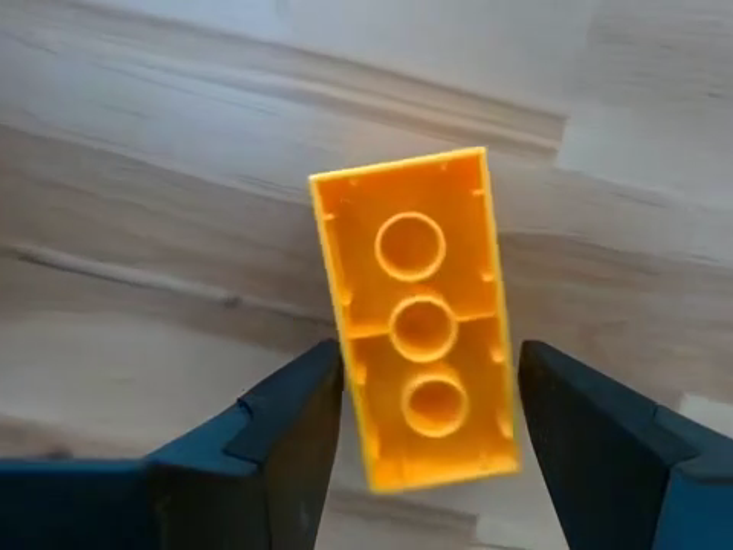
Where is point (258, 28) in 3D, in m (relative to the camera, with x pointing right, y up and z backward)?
(-0.023, 0.052, -0.106)

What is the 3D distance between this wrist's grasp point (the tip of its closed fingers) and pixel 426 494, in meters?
0.04

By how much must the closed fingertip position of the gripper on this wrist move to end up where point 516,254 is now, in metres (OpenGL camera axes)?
(0.018, 0.025, -0.004)

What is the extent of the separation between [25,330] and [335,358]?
80 mm

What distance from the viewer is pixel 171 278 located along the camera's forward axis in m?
0.12

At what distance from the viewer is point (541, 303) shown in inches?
4.49

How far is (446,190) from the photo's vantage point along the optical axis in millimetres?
89

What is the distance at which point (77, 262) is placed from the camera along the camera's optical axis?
0.386 ft

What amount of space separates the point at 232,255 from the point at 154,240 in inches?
0.71

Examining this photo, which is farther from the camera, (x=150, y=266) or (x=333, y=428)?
(x=150, y=266)

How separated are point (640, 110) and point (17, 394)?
16.1cm

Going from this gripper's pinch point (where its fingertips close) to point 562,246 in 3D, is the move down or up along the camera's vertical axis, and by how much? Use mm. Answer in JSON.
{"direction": "up", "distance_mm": 27}

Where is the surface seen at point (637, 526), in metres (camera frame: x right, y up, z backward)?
(0.036, -0.033, -0.062)

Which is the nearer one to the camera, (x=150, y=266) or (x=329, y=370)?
(x=329, y=370)

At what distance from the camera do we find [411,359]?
90mm

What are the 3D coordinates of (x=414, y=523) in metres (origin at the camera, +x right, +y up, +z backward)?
(0.013, -0.065, -0.127)

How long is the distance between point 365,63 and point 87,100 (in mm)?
61

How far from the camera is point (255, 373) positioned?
0.12 metres

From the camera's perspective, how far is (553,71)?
10.4cm

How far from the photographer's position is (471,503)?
125 millimetres

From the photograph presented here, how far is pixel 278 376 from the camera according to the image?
3.38 inches

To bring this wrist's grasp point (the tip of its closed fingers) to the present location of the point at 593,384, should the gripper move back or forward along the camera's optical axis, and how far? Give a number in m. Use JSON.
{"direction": "back", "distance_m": 0.028}

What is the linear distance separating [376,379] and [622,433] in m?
0.04

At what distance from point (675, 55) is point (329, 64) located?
0.07 m

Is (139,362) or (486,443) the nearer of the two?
(486,443)
